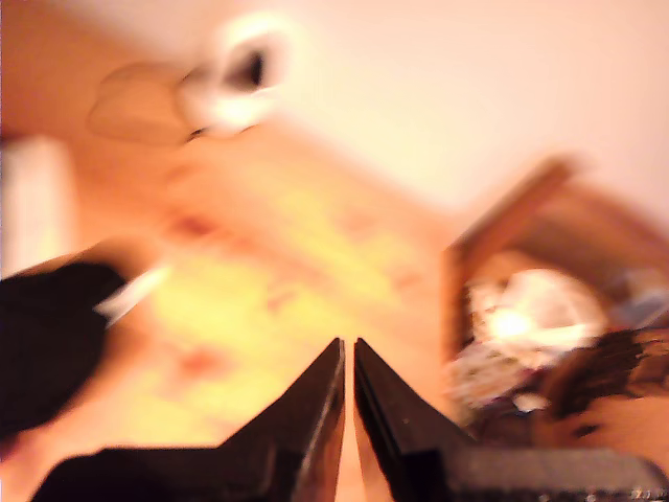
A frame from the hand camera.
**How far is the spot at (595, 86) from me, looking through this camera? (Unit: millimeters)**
554 mm

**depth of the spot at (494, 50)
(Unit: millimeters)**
544 mm

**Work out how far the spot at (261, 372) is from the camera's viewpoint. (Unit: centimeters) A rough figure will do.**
42 cm

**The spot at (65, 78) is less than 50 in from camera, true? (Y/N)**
Y

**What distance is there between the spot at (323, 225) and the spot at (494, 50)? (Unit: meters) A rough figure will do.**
0.28 m

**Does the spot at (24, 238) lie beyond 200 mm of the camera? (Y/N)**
Y

